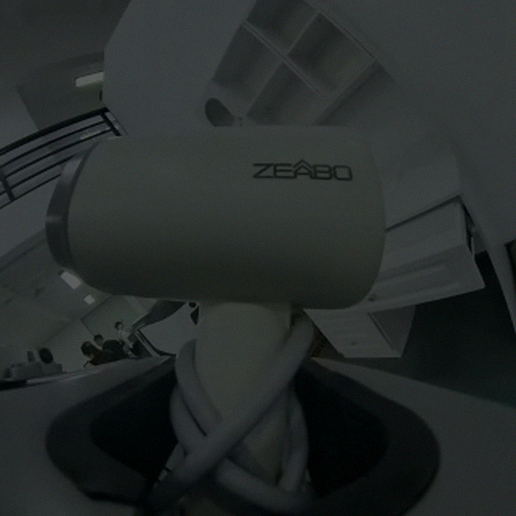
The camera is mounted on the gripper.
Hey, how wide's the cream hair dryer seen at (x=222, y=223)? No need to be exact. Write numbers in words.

Seven centimetres.

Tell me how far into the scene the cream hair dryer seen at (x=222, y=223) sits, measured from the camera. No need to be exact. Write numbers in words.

Eight centimetres.

